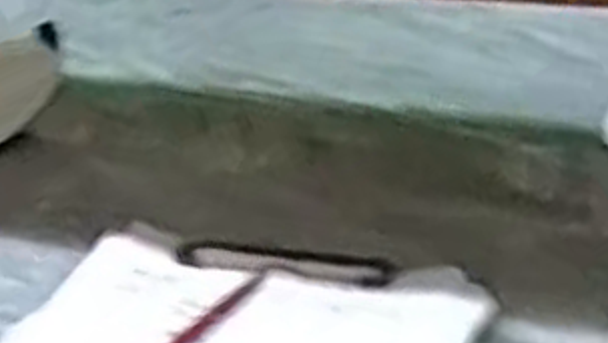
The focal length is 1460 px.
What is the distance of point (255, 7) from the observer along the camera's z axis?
46.20 inches

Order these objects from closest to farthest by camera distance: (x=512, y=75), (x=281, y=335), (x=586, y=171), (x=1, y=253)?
1. (x=281, y=335)
2. (x=1, y=253)
3. (x=586, y=171)
4. (x=512, y=75)

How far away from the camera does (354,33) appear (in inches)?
43.42

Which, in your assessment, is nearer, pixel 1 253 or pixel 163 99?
pixel 1 253

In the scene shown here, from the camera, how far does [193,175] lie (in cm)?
96.9

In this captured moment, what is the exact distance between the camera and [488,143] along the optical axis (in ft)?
3.056

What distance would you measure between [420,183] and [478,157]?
0.041 meters

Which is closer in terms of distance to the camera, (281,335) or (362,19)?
(281,335)

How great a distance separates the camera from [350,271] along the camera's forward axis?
761 millimetres

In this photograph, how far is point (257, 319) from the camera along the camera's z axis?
28.24 inches

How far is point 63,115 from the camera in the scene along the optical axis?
98.0 centimetres

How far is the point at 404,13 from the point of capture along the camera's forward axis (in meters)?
1.102

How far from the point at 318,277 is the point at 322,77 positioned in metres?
0.325

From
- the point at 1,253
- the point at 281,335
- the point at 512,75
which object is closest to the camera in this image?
the point at 281,335

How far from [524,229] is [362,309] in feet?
0.832

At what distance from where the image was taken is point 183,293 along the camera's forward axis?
74.4 centimetres

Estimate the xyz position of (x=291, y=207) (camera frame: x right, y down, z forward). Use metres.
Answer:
(-0.008, 0.024, 0.967)

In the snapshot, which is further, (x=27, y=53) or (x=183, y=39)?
(x=183, y=39)

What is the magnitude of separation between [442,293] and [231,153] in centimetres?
28.9

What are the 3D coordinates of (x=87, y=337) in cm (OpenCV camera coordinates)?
(-10.6, 8.1, 70.7)

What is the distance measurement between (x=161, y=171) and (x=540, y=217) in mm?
247

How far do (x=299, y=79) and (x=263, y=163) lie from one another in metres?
0.103

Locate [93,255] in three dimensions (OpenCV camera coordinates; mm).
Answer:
(-113, 45, 778)
